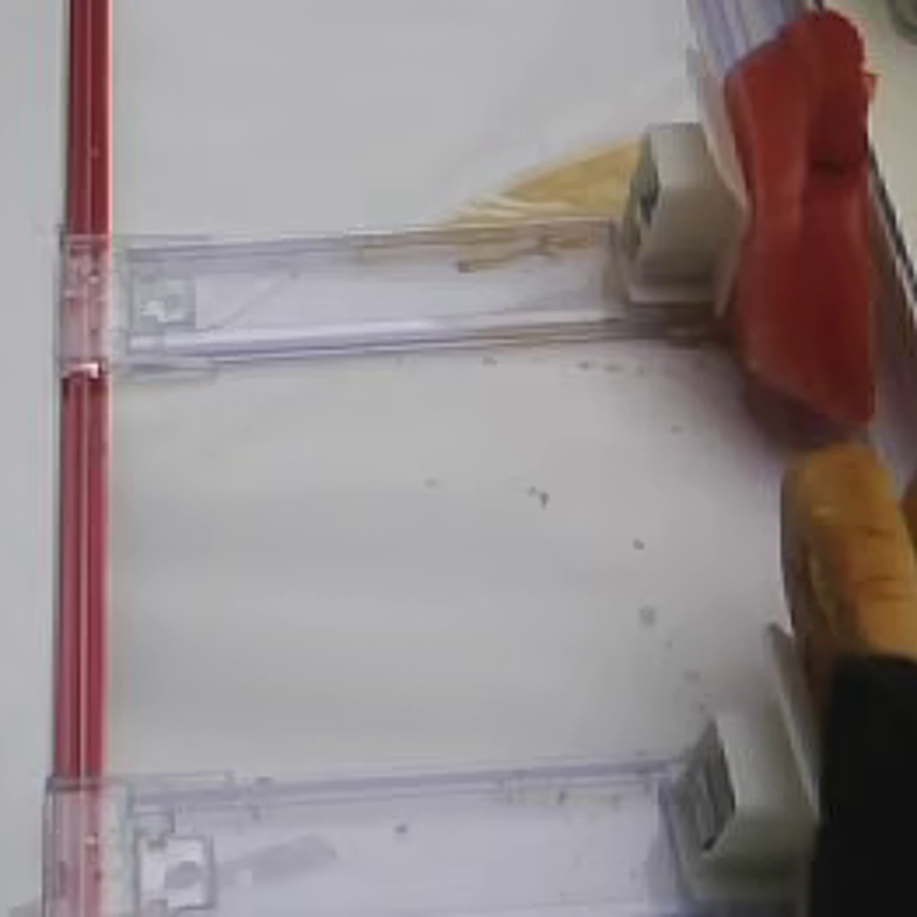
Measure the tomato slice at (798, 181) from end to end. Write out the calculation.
True span ~ 8.2 cm
Edge pixels: (796, 19), (803, 404)
Span in the image = sqrt((803 - 796)**2 + (404 - 19)**2) = 385 px
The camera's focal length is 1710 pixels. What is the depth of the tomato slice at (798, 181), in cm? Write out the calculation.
Depth = focal length * true span / span in the image = 1710 * 8.2 / 385 = 36.4 cm
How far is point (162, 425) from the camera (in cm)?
38.8
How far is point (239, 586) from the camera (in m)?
0.36
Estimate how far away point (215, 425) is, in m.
0.39
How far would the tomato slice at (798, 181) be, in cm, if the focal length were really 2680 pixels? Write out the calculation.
Depth = focal length * true span / span in the image = 2680 * 8.2 / 385 = 57.1 cm
